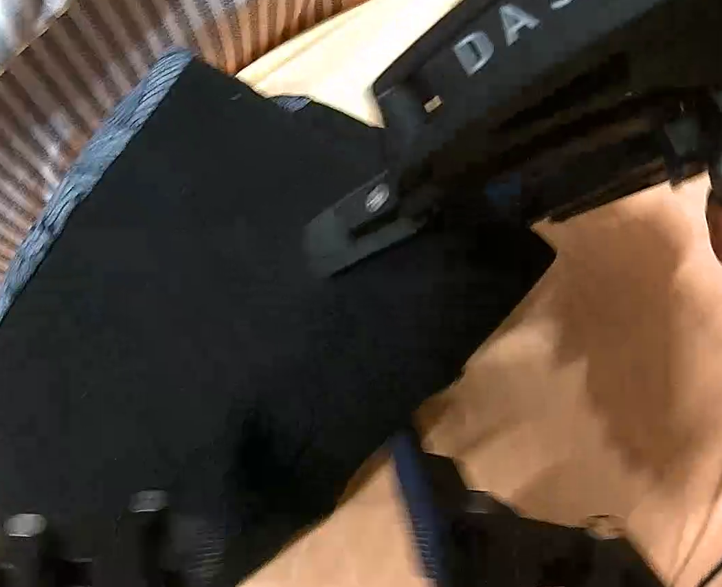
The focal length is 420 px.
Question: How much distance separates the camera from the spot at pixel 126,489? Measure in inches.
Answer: 4.4 in

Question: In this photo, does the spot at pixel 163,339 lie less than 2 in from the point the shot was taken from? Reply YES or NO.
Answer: NO

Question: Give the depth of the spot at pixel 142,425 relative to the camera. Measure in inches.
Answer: 4.6 in

